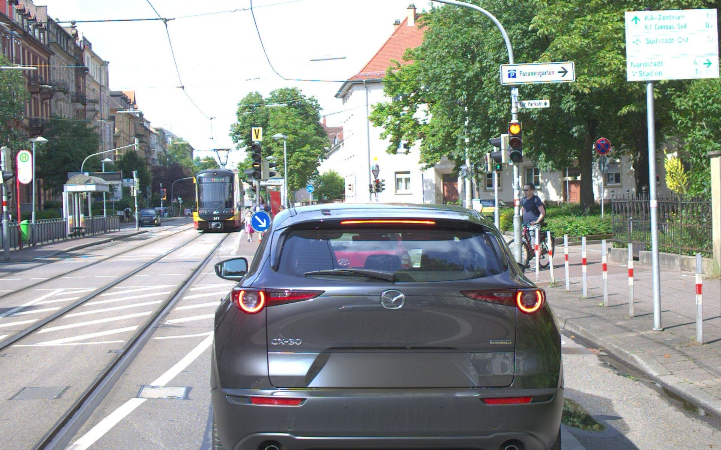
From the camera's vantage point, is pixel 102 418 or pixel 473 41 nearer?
pixel 102 418

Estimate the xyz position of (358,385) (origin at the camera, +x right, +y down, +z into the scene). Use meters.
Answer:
(0.00, 0.77, 6.05)

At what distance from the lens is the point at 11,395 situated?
10.3 meters

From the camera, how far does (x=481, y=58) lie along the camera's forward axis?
47.6 m

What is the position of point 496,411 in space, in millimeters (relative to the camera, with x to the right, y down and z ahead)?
(645, 885, 5998)

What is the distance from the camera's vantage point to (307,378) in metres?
6.03

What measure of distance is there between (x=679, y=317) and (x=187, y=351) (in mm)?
6233

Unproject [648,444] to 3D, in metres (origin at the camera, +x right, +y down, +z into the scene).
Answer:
(1.89, 1.45, 8.40)

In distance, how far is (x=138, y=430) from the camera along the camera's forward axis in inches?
341

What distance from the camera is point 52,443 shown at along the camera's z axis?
27.3ft

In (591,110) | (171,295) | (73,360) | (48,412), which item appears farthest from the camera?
(591,110)

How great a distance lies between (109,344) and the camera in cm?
1398

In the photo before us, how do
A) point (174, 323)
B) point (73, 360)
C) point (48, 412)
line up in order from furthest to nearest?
point (174, 323) > point (73, 360) > point (48, 412)

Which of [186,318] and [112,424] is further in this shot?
[186,318]

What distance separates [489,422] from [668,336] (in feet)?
27.4

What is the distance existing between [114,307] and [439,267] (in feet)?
43.2

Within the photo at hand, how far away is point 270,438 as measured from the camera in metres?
5.99

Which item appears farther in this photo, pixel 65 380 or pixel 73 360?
pixel 73 360

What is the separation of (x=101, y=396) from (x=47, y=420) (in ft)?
4.41

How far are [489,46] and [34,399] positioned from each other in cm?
3871

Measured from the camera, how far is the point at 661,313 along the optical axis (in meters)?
16.2

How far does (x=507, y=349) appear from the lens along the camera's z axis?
238 inches

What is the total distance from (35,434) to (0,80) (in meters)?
62.5
